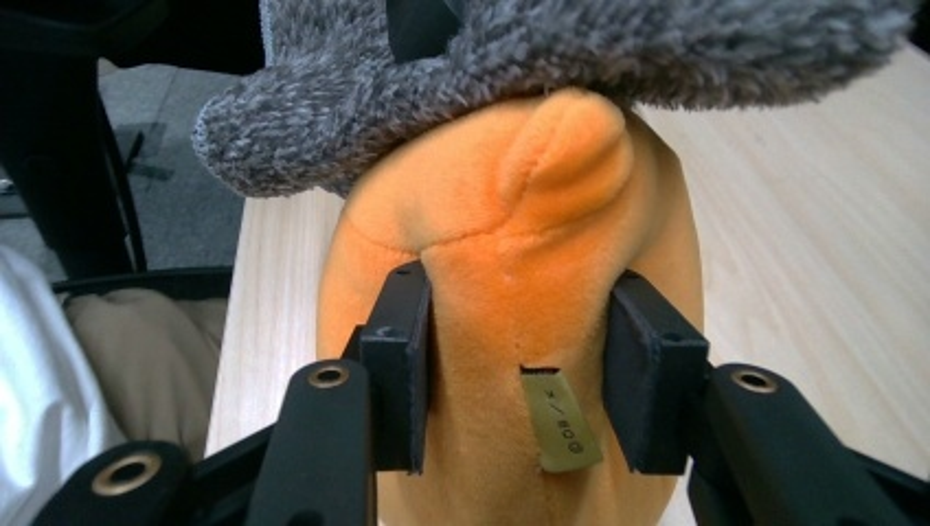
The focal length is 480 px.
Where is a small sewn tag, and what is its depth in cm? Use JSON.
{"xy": [560, 424], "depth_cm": 8.1}
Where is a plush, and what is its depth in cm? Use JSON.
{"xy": [516, 220], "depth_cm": 7.5}
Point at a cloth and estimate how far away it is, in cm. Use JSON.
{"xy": [571, 53], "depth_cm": 8.1}
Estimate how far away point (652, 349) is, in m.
0.071
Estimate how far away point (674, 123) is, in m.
0.344
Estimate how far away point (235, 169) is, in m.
0.117
